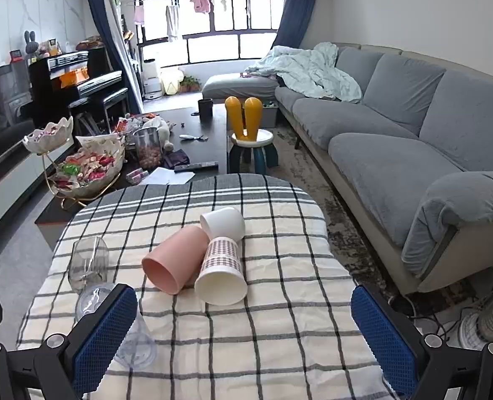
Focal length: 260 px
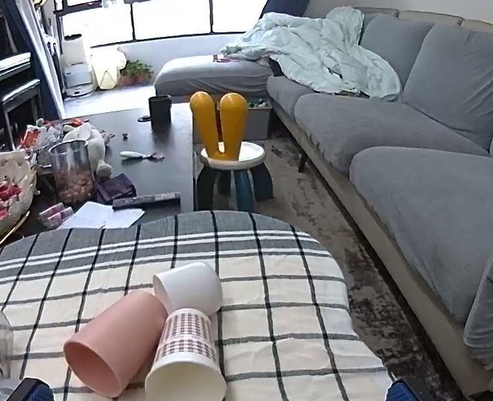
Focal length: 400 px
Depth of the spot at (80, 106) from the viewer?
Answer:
Close to 373.2 centimetres.
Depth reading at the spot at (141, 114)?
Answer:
165.6 centimetres, roughly.
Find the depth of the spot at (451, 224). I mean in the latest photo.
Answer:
79.4 centimetres or so.
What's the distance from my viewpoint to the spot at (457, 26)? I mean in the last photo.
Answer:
I'd estimate 163.9 centimetres.
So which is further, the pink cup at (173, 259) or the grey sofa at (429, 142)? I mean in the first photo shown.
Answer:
It's the grey sofa.
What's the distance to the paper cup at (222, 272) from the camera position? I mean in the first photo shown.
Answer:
The paper cup at (222, 272) sits about 32.6 centimetres away.
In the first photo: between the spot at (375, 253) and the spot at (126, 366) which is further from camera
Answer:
The spot at (375, 253) is the farther one.
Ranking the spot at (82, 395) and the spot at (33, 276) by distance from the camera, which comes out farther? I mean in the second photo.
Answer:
Probably the spot at (33, 276).
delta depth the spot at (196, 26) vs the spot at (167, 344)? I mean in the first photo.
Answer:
The gap is 347.3 centimetres.
